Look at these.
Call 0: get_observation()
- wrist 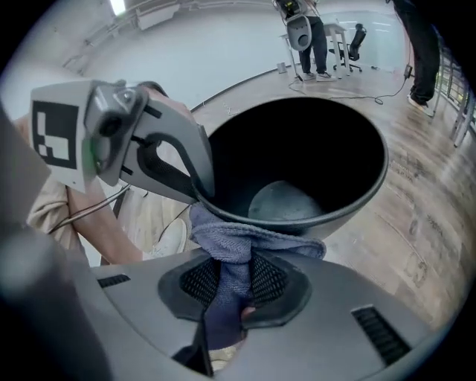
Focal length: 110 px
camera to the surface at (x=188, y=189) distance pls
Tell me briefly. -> 0.126 m.
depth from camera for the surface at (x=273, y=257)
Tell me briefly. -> Estimated at 0.071 m.
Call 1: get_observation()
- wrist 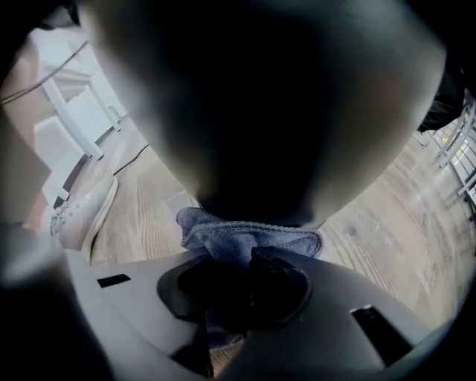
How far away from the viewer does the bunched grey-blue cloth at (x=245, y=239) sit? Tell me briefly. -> About 0.086 m.
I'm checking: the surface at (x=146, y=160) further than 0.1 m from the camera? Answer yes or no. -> Yes.
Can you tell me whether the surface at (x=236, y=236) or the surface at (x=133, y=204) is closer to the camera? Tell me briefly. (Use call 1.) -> Looks like the surface at (x=236, y=236).
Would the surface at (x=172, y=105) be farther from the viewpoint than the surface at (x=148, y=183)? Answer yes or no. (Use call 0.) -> No.
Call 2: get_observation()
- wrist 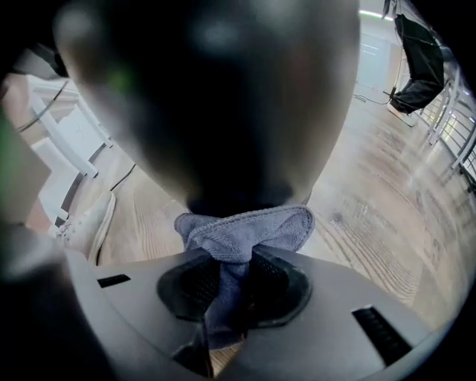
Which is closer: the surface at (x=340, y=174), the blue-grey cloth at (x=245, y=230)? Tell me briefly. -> The blue-grey cloth at (x=245, y=230), by the look of it.
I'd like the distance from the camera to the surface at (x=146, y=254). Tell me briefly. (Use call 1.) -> 0.122 m.
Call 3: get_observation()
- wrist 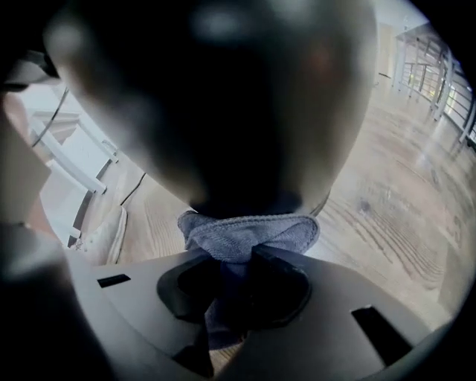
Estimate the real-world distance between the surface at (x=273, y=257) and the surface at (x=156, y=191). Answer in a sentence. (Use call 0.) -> That's roughly 0.132 m.
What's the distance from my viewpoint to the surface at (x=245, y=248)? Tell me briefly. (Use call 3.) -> 0.083 m.
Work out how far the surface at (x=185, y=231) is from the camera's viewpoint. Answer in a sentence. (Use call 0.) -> It's roughly 0.390 m from the lens.
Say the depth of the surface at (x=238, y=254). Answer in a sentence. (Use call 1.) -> I'd say 0.082 m.
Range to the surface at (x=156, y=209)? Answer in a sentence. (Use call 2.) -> It's 0.183 m away.
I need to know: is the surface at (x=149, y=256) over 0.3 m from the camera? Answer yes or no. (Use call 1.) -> No.
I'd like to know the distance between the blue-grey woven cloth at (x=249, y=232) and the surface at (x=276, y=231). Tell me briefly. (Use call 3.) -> 0.023 m
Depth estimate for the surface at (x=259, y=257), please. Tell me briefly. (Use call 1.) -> 0.076 m, roughly.
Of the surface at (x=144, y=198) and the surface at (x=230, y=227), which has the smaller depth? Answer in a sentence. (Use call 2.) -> I'd say the surface at (x=230, y=227).
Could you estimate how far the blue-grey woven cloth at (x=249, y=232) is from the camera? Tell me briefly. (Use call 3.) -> Somewhere near 0.085 m.
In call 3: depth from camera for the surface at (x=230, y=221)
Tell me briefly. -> About 0.080 m from the camera.
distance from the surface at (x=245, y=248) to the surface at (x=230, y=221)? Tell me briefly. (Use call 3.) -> approx 0.027 m
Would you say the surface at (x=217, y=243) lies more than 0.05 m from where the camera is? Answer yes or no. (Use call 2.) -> Yes.
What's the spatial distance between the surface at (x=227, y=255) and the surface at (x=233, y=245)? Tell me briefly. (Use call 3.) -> 0.009 m
